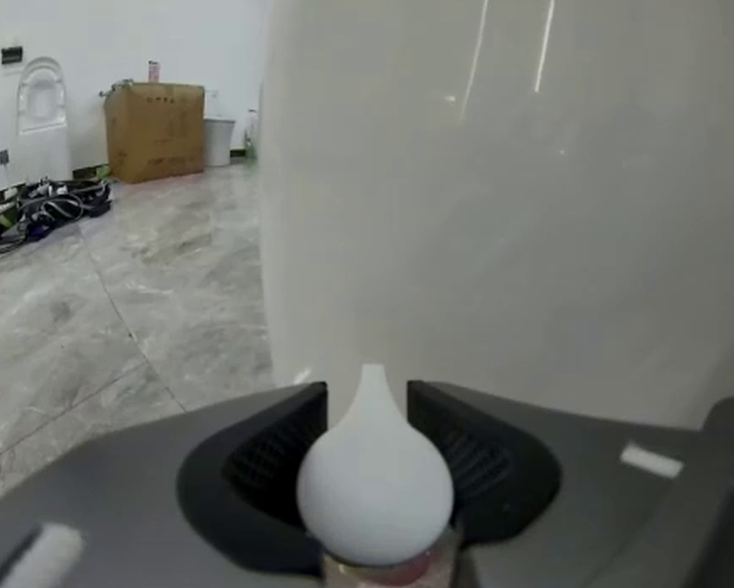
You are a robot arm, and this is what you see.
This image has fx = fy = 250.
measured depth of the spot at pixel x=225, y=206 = 959 mm
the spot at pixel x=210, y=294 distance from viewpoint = 479 mm
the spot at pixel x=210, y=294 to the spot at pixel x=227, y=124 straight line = 2021 mm
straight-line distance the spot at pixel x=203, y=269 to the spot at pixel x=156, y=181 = 1347 mm
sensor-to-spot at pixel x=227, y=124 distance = 1670 mm
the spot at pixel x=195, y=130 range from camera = 1344 mm
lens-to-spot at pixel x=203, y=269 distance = 549 mm
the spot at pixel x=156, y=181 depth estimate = 1249 mm
